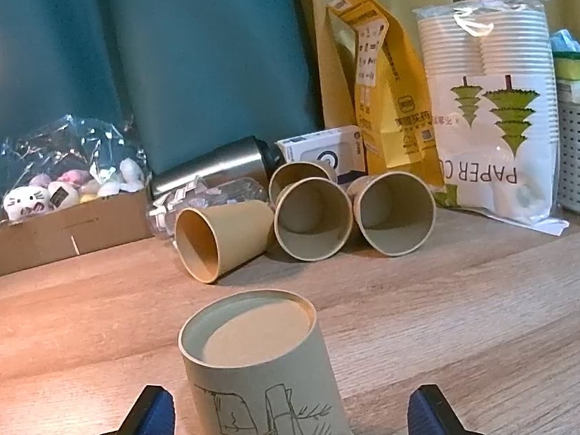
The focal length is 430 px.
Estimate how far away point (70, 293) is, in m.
0.421
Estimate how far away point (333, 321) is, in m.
0.302
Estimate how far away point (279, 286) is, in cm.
36.1
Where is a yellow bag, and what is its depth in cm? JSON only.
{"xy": [374, 83], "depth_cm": 46.1}
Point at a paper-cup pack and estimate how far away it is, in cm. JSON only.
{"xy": [493, 126], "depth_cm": 35.9}
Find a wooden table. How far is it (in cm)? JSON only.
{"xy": [472, 324], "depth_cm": 26.7}
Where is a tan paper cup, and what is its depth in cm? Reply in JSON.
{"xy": [269, 414], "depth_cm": 14.6}
